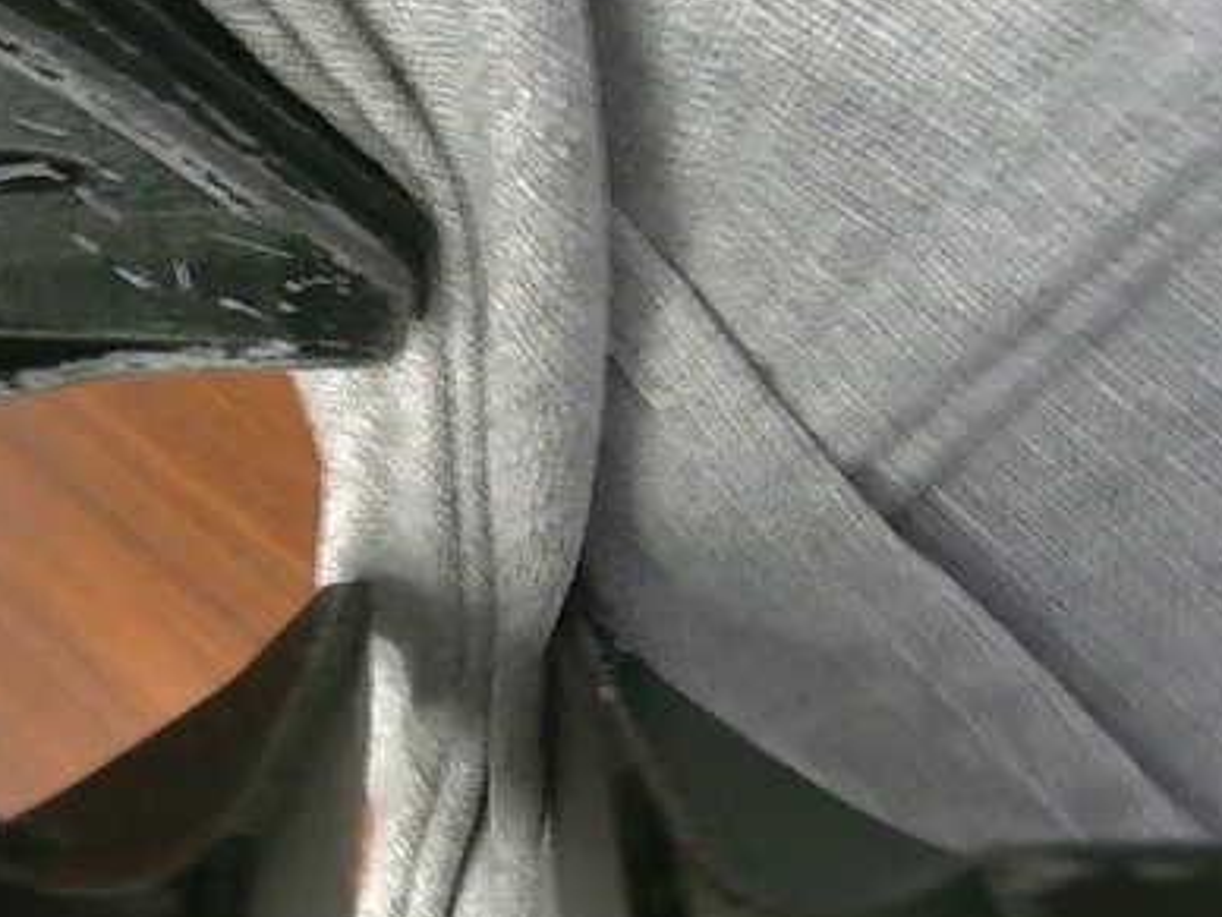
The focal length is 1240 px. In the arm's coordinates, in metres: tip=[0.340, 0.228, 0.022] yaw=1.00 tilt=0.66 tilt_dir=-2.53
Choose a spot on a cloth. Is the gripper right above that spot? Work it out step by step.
Cloth: pixel (902, 86)
Spot straight below the gripper: (451, 603)
Offset right in the picture: about 0.038 m
Offset up in the picture: about 0.068 m
Picture right, in the arm's axes = (cos(yaw), sin(yaw)) = (cos(1.00), sin(1.00)) = (0.540, 0.841)
Picture up, in the arm's axes = (-sin(yaw), cos(yaw)) = (-0.841, 0.540)
Move = offset right * picture right + offset up * picture up = 0.038 * (0.540, 0.841) + 0.068 * (-0.841, 0.540) = (-0.037, 0.069) m
Goal = tip + move = (0.340, 0.228) + (-0.037, 0.069) = (0.303, 0.297) m
Length of the move = sqrt((-0.037)^2 + 0.069^2) = 0.078 m
Lined up (within 0.02 m)? 0.078 >= 0.02, so no
